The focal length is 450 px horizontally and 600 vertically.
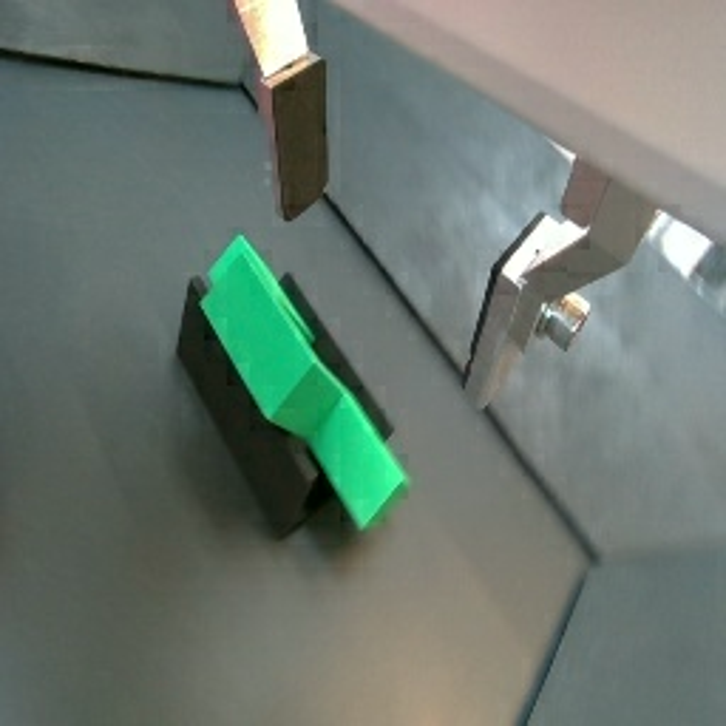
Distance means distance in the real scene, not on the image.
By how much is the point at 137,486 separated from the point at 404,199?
0.341 metres

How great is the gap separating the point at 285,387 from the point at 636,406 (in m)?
0.335

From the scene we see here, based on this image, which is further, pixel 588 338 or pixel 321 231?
pixel 321 231

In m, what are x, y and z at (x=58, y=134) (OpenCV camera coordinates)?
(-0.239, -0.140, 0.354)

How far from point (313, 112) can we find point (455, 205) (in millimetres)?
341

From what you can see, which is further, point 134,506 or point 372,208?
point 372,208

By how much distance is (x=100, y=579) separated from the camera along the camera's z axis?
0.204 metres

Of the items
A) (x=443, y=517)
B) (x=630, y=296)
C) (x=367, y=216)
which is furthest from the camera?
(x=367, y=216)

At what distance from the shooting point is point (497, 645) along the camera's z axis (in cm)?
28.3

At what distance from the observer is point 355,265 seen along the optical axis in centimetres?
45.2

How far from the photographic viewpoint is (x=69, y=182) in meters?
0.332

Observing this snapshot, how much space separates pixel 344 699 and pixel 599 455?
28.0 centimetres

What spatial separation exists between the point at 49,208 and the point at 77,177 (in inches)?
1.54

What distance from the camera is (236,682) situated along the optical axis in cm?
20.7

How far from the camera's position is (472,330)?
1.401ft

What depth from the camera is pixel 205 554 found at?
23.2 centimetres

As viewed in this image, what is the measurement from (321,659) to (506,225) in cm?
35.0

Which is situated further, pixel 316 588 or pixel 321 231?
pixel 321 231

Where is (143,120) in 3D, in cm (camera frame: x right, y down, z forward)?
(-20.1, -17.6, 41.9)

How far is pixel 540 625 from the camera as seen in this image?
1.011 feet

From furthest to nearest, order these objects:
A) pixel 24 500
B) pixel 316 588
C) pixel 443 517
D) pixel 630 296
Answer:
pixel 630 296 > pixel 443 517 > pixel 316 588 > pixel 24 500

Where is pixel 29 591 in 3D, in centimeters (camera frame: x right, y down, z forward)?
(-14.0, 7.3, 19.0)

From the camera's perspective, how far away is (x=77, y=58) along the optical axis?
1.339 feet
